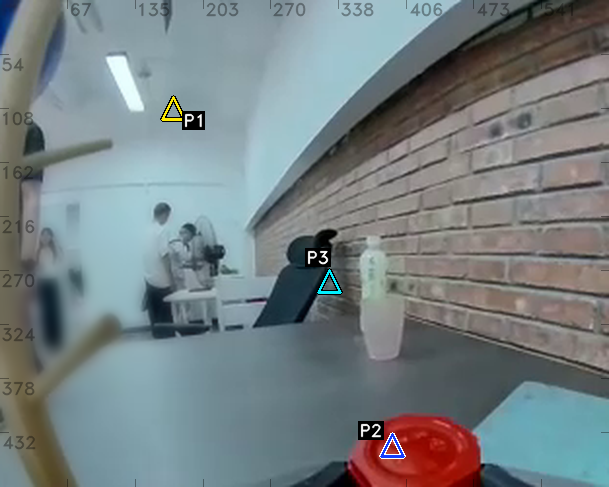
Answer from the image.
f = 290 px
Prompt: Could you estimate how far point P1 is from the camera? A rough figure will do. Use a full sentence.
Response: From the viewpoint of this photo, point P1 is 451 cm away.

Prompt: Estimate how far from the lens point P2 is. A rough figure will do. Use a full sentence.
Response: Looking through the camera, point P2 is about 9 cm away.

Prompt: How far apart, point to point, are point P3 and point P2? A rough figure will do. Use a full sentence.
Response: Measured point to point, point P3 and point P2 are 139 cm apart.

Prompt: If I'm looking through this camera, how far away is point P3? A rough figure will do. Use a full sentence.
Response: Looking through the camera, point P3 is about 147 cm away.

